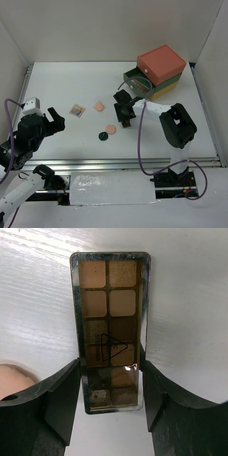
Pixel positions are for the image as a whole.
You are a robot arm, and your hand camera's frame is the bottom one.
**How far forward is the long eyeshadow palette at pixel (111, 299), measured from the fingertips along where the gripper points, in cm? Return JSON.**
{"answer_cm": 3}

